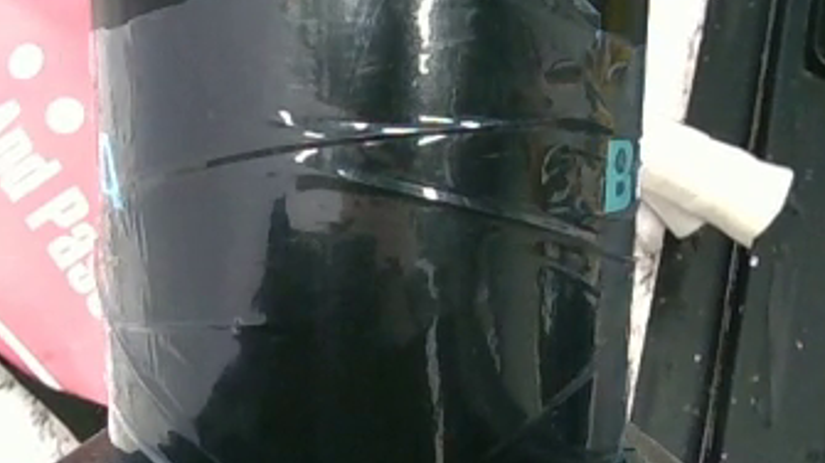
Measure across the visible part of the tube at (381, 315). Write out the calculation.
True size ≈ 5.9 cm
Opposite edges: (107, 315), (626, 315)
Size in pixels = 626 - 107 = 519 px
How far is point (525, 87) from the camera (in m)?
0.09
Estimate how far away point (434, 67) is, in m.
0.09
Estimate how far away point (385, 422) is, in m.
0.10
